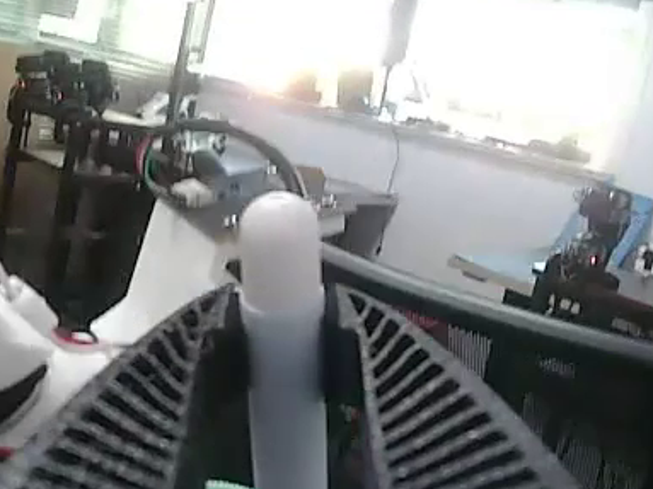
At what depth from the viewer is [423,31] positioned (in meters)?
2.503

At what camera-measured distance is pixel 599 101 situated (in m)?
2.173

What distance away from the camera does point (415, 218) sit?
2.498m

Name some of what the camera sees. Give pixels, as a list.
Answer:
- white round-tipped stick (282, 372)

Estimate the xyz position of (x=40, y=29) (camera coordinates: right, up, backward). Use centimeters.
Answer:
(-108.0, 81.1, -290.2)

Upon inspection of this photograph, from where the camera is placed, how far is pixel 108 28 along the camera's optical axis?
3064 mm

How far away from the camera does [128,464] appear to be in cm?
9.3

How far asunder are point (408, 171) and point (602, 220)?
1.123m

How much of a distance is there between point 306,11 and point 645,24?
1198 millimetres

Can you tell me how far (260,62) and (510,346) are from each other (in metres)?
2.418

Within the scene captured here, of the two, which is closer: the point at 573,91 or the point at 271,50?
the point at 573,91

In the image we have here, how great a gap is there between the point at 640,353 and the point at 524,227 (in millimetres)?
1715

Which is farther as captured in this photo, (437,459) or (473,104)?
(473,104)

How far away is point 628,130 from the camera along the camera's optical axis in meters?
2.123

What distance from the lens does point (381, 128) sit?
2.579 m

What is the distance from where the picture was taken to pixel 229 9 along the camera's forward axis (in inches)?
117.71

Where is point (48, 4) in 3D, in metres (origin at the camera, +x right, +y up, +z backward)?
(-1.049, 0.908, -2.898)

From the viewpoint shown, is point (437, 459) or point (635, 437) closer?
point (437, 459)
